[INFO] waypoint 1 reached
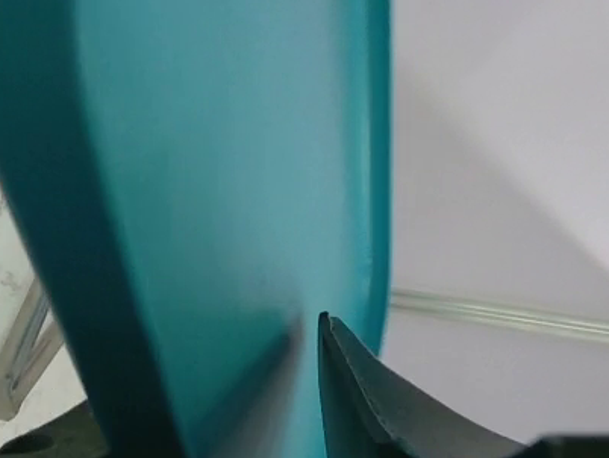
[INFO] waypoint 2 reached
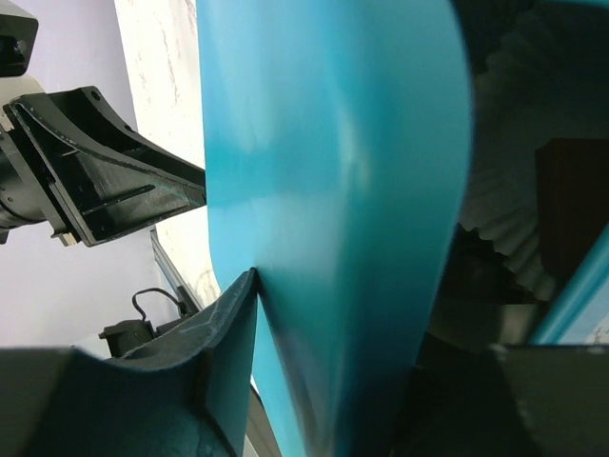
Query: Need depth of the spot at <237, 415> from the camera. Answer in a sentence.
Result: Seen from the camera, the spot at <237, 415> lies at a depth of 0.10 m.
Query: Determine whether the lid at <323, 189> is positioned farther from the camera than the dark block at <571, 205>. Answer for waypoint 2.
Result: no
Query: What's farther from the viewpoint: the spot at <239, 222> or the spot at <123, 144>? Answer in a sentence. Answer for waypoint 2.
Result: Of the pair the spot at <239, 222> and the spot at <123, 144>, the one farther out is the spot at <123, 144>.
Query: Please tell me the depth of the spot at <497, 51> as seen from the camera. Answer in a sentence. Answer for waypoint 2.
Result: The range from the camera to the spot at <497, 51> is 0.13 m.
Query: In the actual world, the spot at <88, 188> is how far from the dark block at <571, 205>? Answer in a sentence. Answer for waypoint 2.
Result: A straight line from the spot at <88, 188> to the dark block at <571, 205> would be 0.27 m long.
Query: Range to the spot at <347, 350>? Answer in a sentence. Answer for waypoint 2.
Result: The range from the camera to the spot at <347, 350> is 0.07 m.
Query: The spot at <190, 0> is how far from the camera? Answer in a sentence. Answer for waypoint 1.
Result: The spot at <190, 0> is at a depth of 0.08 m.
